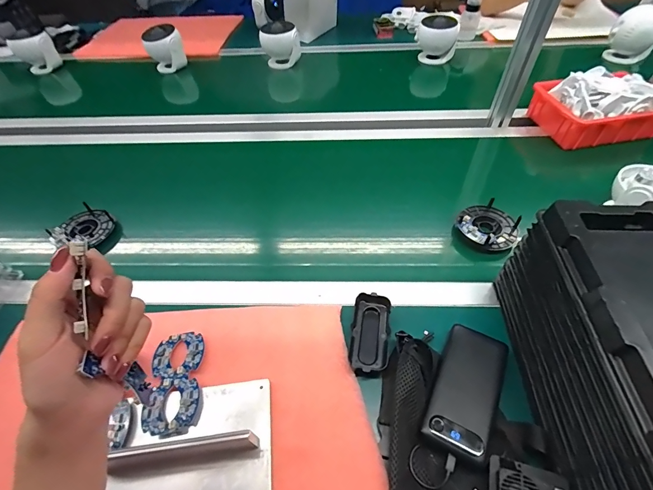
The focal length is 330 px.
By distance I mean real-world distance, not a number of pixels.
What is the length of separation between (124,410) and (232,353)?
0.446 ft

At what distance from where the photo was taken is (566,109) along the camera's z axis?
71.3cm

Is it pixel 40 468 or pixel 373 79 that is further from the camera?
pixel 373 79

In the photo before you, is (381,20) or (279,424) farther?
(381,20)

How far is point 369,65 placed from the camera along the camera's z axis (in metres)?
1.200

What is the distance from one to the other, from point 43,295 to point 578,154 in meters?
1.070

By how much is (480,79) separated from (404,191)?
2.898ft

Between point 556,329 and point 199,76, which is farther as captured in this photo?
point 199,76

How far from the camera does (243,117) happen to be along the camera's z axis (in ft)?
2.914

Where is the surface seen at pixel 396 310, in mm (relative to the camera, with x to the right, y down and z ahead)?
(105, 99, 496)

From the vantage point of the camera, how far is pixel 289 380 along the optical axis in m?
0.421

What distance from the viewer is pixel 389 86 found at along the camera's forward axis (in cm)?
119.3

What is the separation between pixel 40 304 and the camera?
199 millimetres

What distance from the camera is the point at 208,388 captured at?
415mm

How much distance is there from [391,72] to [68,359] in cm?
124.4

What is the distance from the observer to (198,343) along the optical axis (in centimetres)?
45.3

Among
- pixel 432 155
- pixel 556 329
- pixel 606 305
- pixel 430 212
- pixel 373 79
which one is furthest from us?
pixel 373 79

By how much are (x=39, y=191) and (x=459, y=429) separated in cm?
114.1

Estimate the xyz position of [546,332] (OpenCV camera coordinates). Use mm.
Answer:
(255, 102, 383)

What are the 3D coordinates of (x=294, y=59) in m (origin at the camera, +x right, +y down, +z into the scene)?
(-0.104, -0.602, 1.072)

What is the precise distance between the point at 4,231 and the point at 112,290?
111.0 cm

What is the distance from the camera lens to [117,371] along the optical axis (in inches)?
9.25

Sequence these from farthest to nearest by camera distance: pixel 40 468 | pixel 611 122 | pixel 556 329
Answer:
pixel 611 122
pixel 556 329
pixel 40 468
